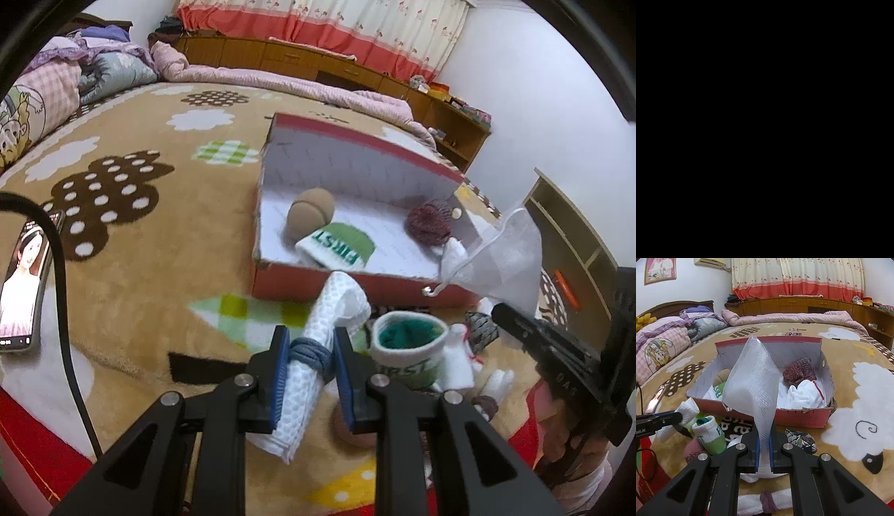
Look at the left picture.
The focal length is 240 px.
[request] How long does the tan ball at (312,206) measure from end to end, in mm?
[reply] 53 millimetres.
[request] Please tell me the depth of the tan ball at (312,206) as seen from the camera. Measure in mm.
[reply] 213 millimetres.
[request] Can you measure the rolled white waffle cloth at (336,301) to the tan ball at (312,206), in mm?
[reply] 114 millimetres.
